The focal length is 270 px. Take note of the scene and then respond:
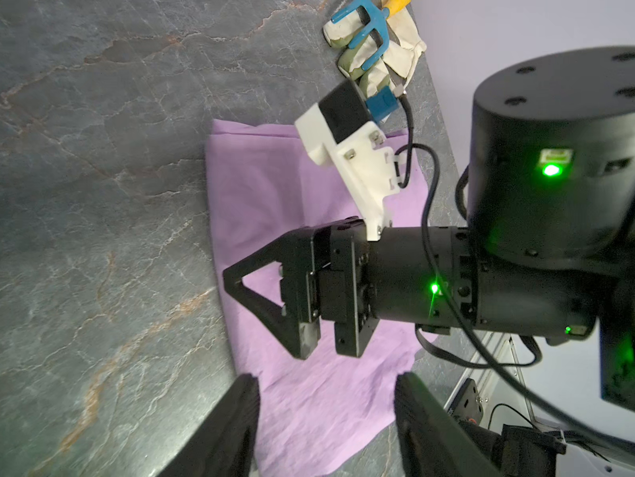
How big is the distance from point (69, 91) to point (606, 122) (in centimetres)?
28.3

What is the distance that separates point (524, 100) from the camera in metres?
0.084

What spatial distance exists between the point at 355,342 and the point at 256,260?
0.073 meters

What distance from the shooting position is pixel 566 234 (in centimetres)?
9.1

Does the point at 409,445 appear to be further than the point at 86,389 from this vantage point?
No

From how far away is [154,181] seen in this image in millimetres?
211

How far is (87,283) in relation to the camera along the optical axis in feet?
0.593

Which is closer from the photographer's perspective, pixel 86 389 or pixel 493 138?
pixel 493 138

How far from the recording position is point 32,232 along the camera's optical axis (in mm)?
168

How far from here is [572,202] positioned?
84mm

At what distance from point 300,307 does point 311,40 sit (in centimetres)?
32.4

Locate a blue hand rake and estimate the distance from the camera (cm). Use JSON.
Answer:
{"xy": [376, 19], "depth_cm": 38.0}

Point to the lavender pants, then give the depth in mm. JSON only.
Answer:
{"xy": [310, 412], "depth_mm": 261}

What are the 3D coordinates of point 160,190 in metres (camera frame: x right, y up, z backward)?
(-0.124, 0.035, -0.213)

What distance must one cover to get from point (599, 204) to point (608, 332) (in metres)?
0.053

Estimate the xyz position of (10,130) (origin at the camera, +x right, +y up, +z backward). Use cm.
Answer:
(-19.0, 6.3, -16.8)

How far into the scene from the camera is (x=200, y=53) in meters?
0.245

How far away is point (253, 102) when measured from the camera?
272 mm

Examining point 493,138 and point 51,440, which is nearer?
point 493,138
